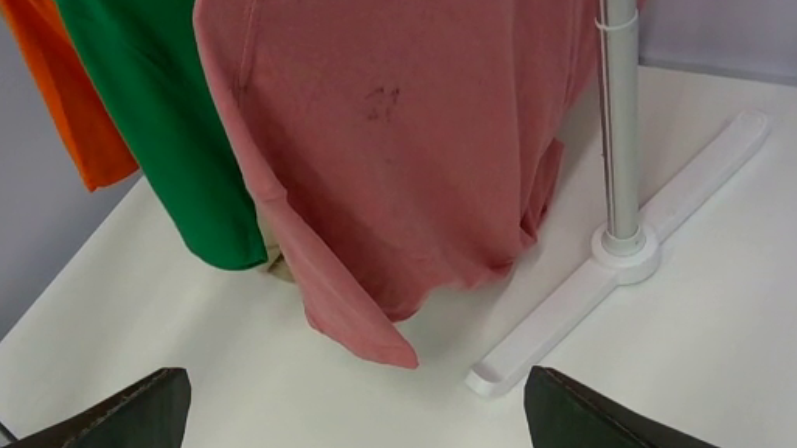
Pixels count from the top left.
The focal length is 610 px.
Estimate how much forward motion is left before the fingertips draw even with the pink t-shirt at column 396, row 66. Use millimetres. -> 242mm.
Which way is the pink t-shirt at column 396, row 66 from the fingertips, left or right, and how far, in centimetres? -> Right: 2.4cm.
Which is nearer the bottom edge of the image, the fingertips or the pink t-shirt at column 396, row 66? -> The fingertips.
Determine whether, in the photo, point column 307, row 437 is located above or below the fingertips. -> Below.
